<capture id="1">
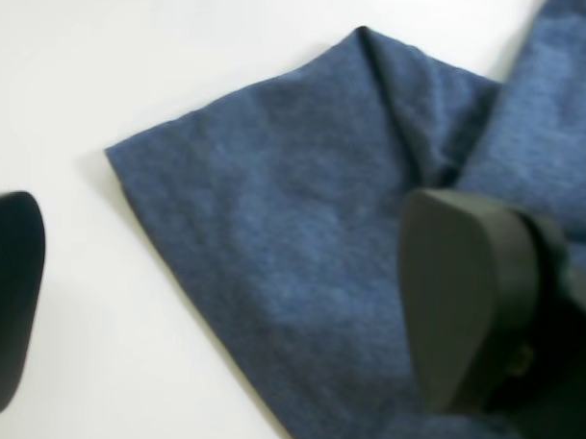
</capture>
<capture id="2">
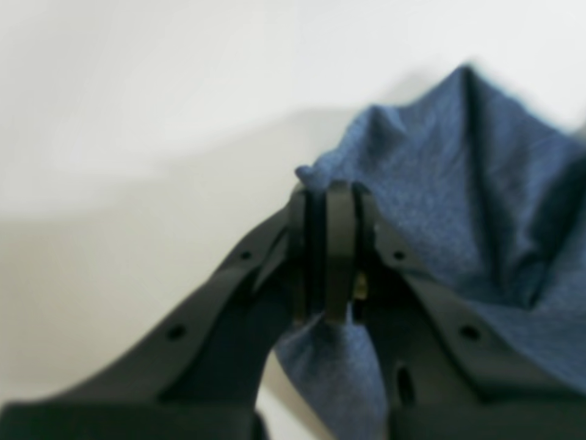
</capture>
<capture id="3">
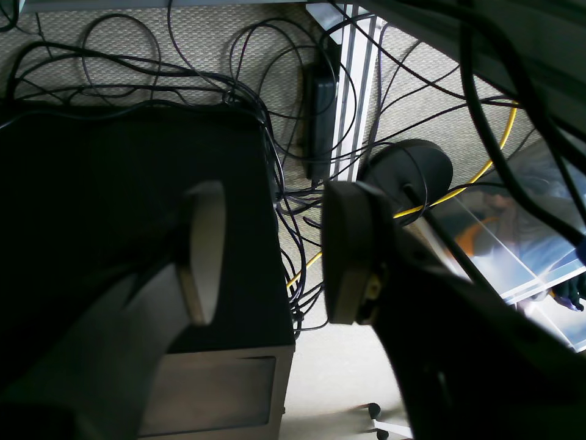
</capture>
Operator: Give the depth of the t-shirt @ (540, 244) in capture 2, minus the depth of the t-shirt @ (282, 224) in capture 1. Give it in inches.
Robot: -2.6 in
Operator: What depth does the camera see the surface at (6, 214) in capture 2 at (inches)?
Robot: 6.2 in
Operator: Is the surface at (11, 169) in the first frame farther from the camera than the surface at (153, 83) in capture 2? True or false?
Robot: true
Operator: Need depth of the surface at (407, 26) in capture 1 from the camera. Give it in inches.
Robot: 9.6 in
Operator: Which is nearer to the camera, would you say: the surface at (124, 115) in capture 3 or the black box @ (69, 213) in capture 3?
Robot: the black box @ (69, 213) in capture 3
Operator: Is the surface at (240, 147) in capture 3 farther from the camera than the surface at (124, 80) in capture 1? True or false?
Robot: true
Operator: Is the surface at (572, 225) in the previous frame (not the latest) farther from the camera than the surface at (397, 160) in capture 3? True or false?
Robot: false
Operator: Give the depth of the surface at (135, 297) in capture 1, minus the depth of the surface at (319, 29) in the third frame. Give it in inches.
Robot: -14.0 in
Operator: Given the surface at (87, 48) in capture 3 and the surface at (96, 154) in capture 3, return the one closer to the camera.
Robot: the surface at (96, 154) in capture 3
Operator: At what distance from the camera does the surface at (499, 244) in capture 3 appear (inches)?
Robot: 26.7 in
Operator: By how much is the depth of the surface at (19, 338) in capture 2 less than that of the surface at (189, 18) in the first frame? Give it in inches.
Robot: 3.5 in
